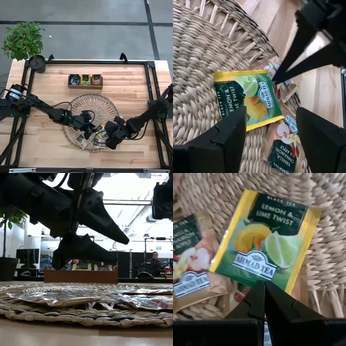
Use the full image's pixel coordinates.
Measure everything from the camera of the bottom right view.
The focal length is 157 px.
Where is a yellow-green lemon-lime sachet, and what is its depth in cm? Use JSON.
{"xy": [262, 245], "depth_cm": 12.2}
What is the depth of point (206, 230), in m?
0.135
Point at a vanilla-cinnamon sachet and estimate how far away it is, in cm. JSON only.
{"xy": [188, 269], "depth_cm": 13.2}
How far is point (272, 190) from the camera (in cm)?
13.4
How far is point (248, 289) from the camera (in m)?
0.122
